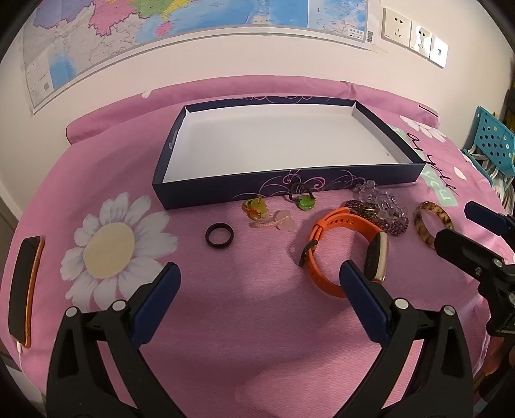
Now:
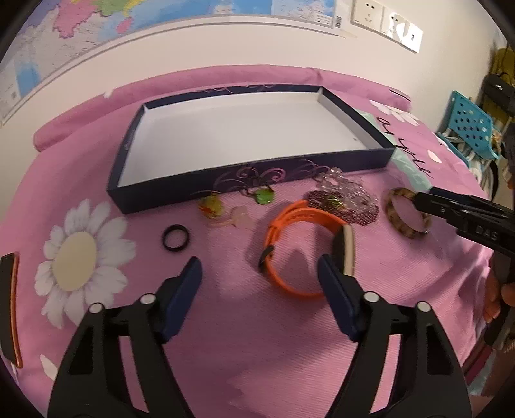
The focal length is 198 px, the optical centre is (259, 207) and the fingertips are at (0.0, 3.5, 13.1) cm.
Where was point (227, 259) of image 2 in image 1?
[270, 258]
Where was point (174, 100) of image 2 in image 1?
[216, 106]
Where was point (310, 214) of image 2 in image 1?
[350, 220]
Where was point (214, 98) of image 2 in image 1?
[255, 106]
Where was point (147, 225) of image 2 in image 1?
[191, 221]
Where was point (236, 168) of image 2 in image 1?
[281, 174]
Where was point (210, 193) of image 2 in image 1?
[256, 196]
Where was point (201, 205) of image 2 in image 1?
[247, 206]
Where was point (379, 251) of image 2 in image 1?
[407, 260]
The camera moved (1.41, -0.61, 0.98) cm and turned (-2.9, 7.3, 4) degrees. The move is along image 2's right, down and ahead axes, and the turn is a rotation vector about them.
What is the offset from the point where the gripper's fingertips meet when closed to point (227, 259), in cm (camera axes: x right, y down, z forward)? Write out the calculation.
Same point in image 1: (270, 258)
Lens distortion: small
Corrected for the turn = (270, 258) rotated by (2.9, -7.3, -4) degrees = (248, 247)
Disparity in x = 248 - 227 = 21 px
Pixels from centre = 248 - 259 = -11 px
Depth = (focal length * move right - pixels from centre * move ahead) / disparity = (198 * 1.41 - (-11) * 0.98) / 21 = (279.18 - (-10.78)) / 21 = 289.96 / 21 = 13.8 cm
Right of the camera = (x - centre x) * depth / focal length = (227 - 259) * 13.8 / 198 = -2.2 cm
Down from the camera = (y - centre y) * depth / focal length = (259 - 207) * 13.8 / 198 = 3.6 cm
From the fingertips = (right, down, depth) - fingertips = (-2.2, 3.6, 13.8) - (0.0, 3.5, 13.1) = (-2.2, 0.1, 0.7) cm
Between the fingers? maybe
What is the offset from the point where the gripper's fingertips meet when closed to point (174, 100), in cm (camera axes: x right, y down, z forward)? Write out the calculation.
Same point in image 1: (216, 106)
Lens distortion: too large to triangulate
Depth by eye ≈ 24.2 cm
Right of the camera ≈ -12.4 cm
Down from the camera ≈ -15.8 cm
From the fingertips = (right, down, depth) - fingertips = (-12.4, -15.8, 24.2) - (0.0, 3.5, 13.1) = (-12.4, -19.3, 11.1) cm
Between the fingers? no
